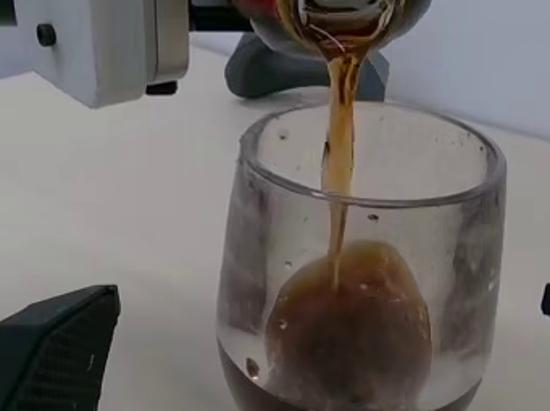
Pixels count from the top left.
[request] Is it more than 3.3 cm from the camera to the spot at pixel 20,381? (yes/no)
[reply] yes
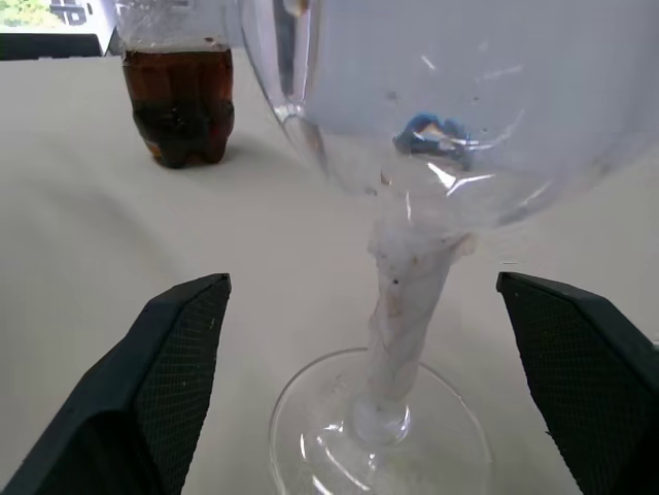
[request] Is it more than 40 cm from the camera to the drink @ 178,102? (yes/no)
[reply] no
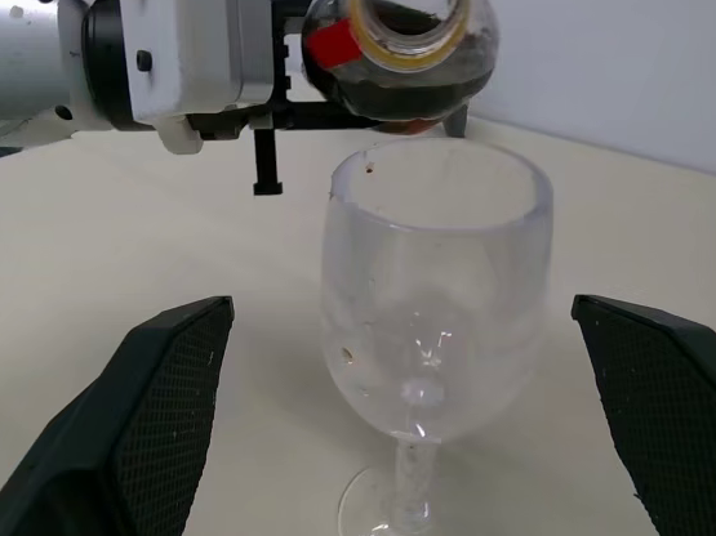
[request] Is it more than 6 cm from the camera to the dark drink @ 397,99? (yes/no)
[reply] yes
